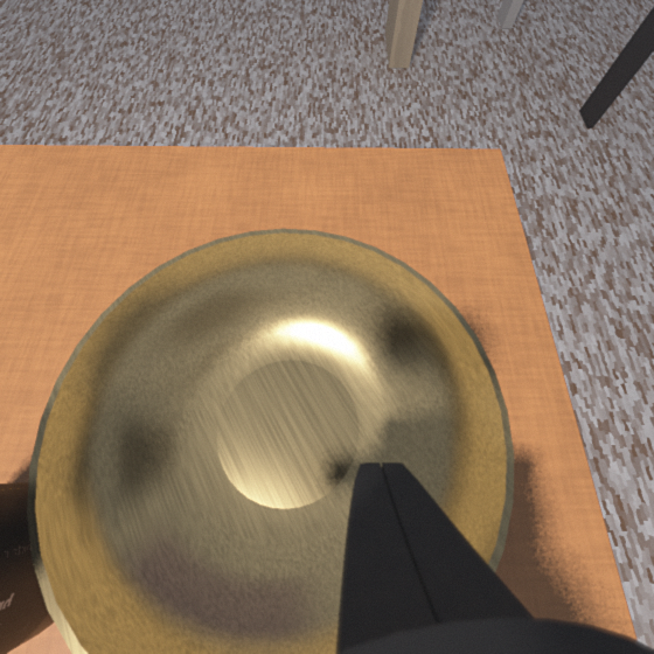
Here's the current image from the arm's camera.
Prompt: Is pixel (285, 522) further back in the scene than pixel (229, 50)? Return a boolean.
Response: false

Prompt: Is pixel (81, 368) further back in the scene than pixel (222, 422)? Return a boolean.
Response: false

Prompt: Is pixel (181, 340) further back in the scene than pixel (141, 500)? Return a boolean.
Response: true

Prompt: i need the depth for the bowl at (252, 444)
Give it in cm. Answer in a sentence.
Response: The distance between the lens and the bowl at (252, 444) is 17.5 cm.

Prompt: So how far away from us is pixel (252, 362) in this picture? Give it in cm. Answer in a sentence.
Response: The z-distance from the camera to pixel (252, 362) is 19.3 cm.

